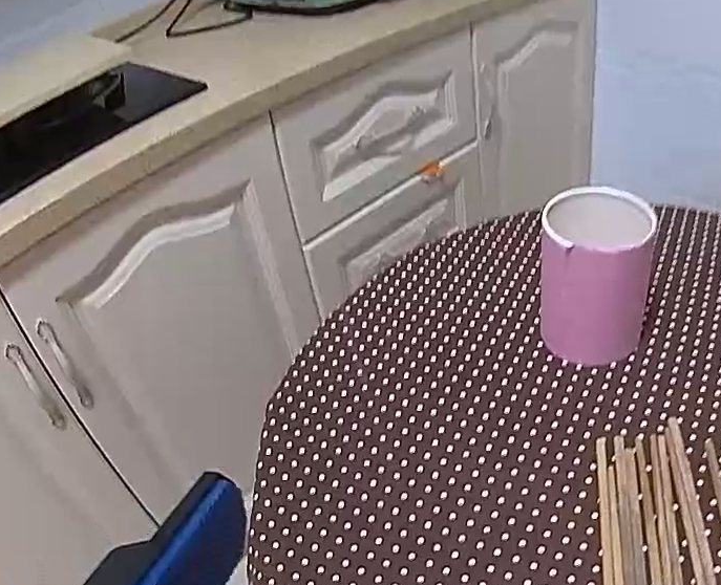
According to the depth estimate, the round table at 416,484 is forty centimetres from the camera.
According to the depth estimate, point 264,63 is eighty-four centimetres from the camera.
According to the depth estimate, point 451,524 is thirty-eight centimetres from the camera.
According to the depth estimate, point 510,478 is thirty-nine centimetres from the camera.
